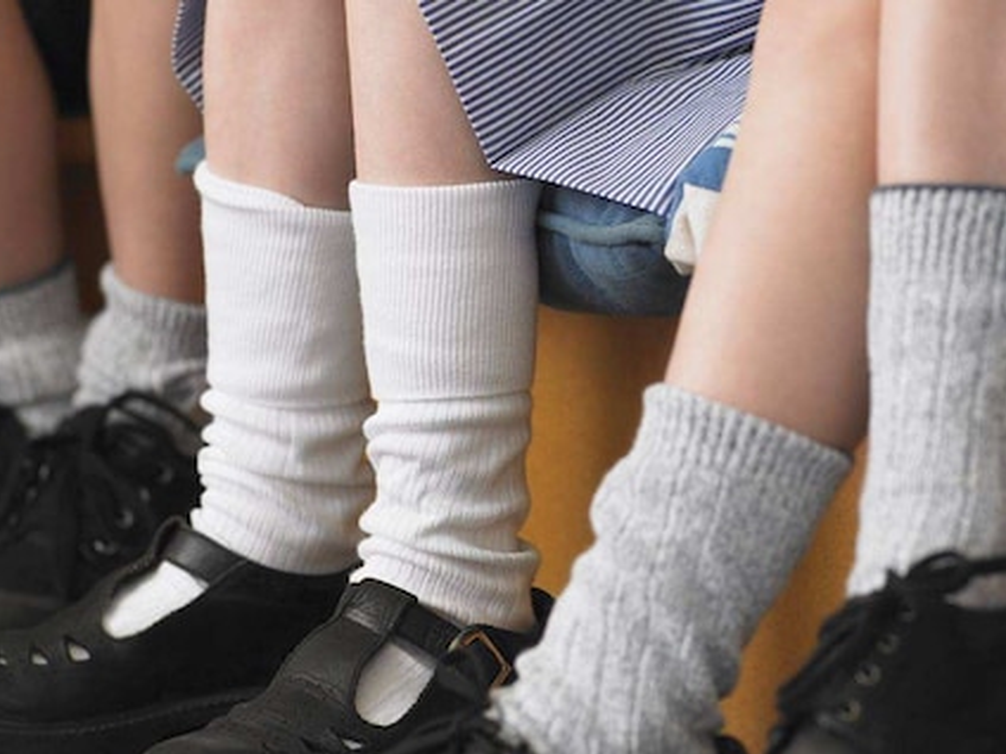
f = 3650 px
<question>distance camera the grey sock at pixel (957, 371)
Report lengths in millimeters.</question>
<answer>Around 1165 millimeters.</answer>
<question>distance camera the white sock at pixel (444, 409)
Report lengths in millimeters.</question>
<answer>Around 1388 millimeters.</answer>
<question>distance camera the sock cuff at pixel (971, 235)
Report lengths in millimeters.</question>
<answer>Around 1164 millimeters.</answer>
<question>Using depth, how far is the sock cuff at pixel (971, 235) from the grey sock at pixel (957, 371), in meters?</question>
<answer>Around 0.043 meters.</answer>
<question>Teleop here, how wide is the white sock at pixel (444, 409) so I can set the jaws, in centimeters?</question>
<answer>Around 5.8 centimeters.</answer>
